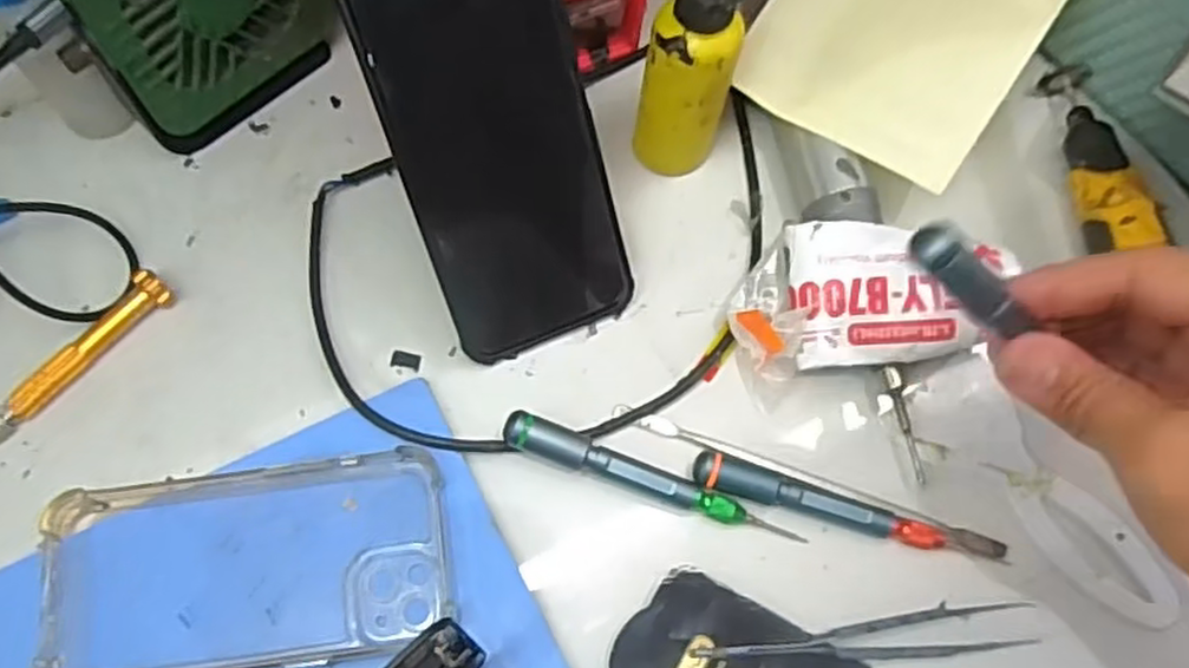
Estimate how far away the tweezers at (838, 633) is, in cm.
32.6
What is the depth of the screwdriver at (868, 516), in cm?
33.9
